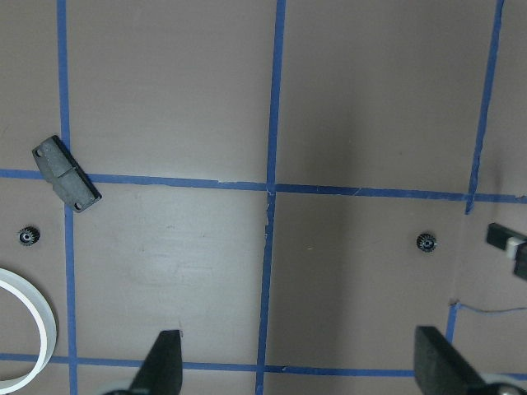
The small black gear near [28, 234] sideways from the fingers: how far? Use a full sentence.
Relative to the jaws, the side-to-side position of the small black gear near [28, 234] is 0.295 metres left.

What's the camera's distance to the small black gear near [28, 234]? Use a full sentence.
In this image, the depth of the small black gear near [28, 234] is roughly 0.451 metres.

